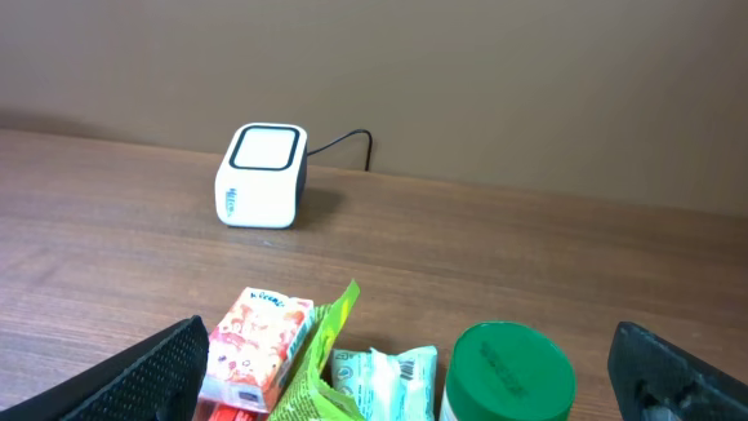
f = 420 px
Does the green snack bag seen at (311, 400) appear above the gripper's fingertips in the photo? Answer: No
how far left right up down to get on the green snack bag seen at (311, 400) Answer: Left: 51 mm and down: 121 mm
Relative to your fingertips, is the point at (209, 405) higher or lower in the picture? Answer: Lower
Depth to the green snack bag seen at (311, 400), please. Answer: 218 mm
